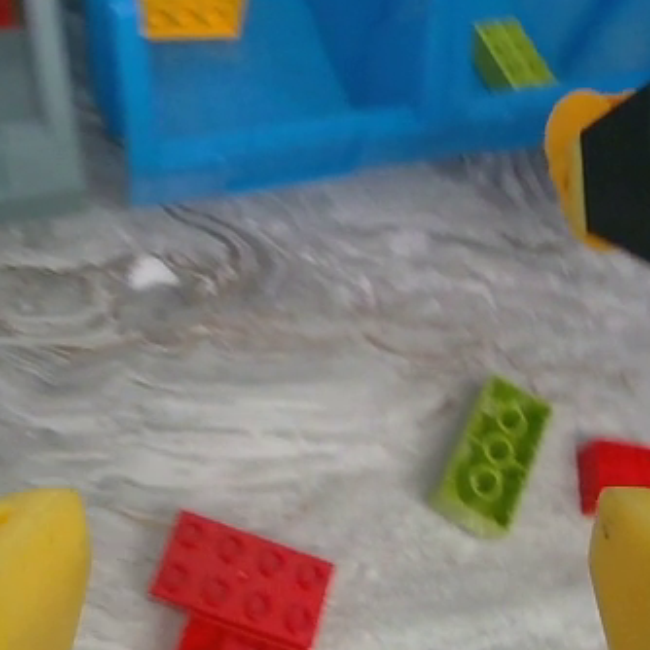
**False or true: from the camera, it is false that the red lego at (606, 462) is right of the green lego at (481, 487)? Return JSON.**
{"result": "false"}

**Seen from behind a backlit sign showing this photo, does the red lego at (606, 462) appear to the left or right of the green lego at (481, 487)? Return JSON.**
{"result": "left"}

